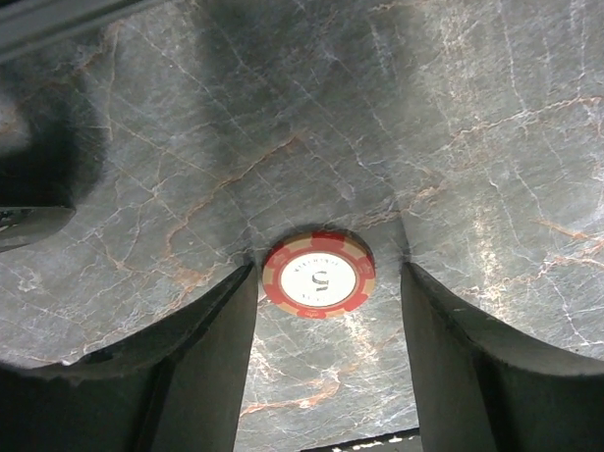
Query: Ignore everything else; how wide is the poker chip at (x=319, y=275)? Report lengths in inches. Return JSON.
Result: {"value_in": 1.5}
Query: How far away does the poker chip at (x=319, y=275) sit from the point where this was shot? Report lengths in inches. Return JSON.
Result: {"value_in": 5.8}
